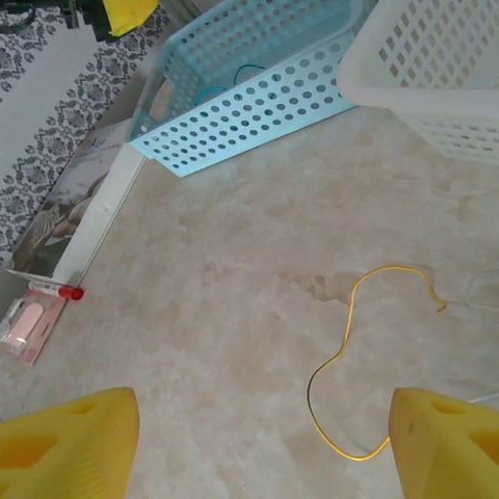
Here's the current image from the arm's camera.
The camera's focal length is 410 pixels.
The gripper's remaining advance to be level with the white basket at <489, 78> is 26.9 cm.
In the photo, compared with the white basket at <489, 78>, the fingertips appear lower.
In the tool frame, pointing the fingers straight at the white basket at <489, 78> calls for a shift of 17.5 cm right and 5.9 cm up.
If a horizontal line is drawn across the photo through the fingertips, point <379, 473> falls below it.
